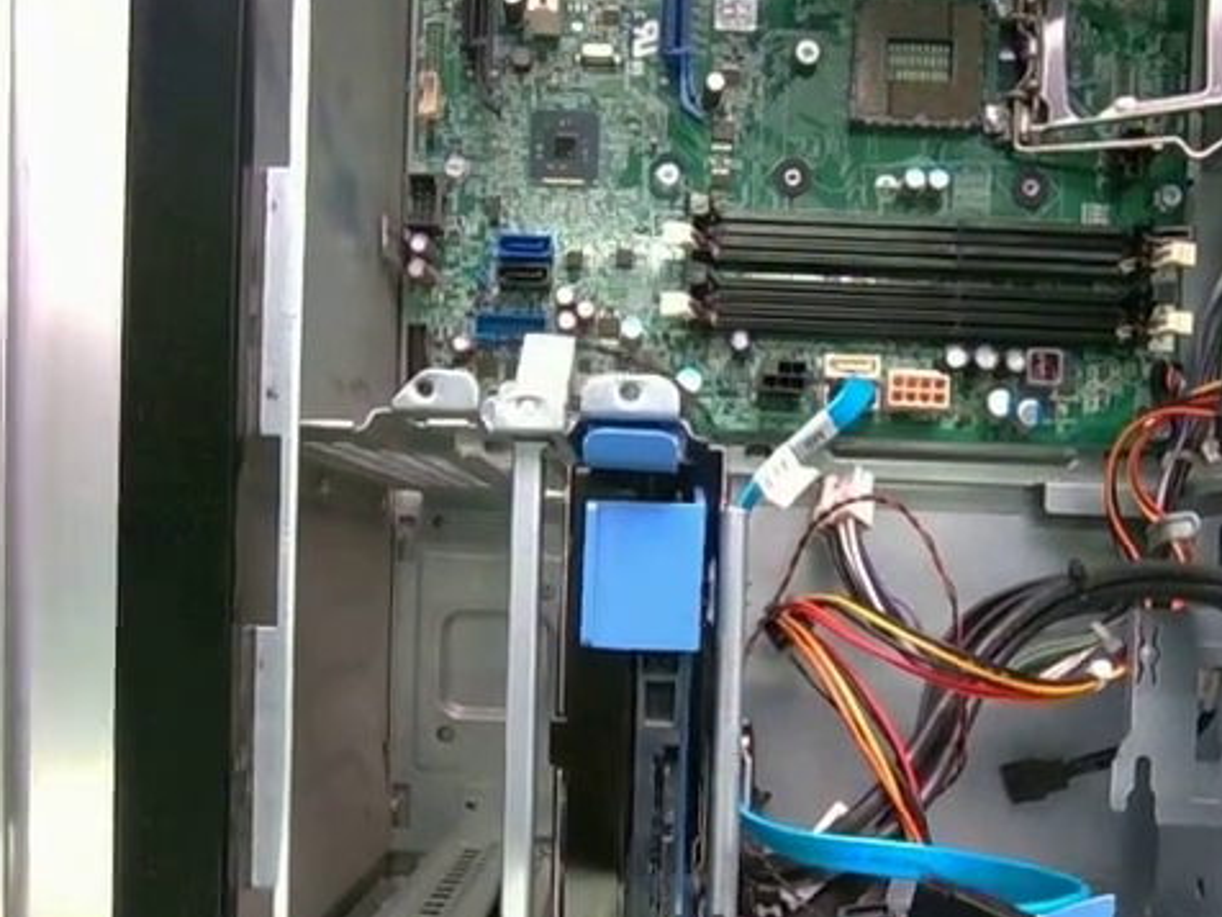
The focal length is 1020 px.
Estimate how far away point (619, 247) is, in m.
0.319
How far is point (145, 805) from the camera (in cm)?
16.5
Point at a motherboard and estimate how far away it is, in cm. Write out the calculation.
Location: (748, 181)
Edge pixels: (406, 210), (1182, 210)
Size in the image = 1182 - 406 = 776 px
Actual size: about 24.4 cm
Distance = focal length * actual size / size in the image = 1020 * 24.4 / 776 = 32.1 cm
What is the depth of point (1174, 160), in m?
0.317
